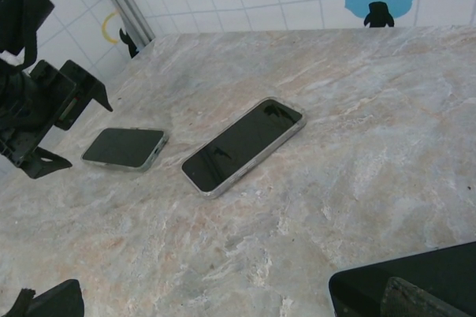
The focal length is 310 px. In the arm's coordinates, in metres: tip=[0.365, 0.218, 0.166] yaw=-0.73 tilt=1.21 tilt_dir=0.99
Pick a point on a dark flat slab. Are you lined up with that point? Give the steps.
Dark flat slab: pixel (367, 297)
Going straight down, the gripper lands: below the picture
Offset right in the picture ≈ 0.041 m
Offset up in the picture ≈ 0.043 m
Picture right, in the arm's axes = (cos(yaw), sin(yaw)) = (cos(-0.73), sin(-0.73)) = (0.745, -0.667)
Picture up, in the arm's axes = (-sin(yaw), cos(yaw)) = (0.667, 0.745)
Move = offset right × picture right + offset up × picture up = 0.041 × (0.745, -0.667) + 0.043 × (0.667, 0.745) = (0.059, 0.005) m
Target = tip + move = (0.365, 0.218) + (0.059, 0.005) = (0.424, 0.223) m
Length of the move = √(0.059² + 0.005²) = 0.059 m
Lined up (within 0.02 m)? 0.059 ≥ 0.02, so no
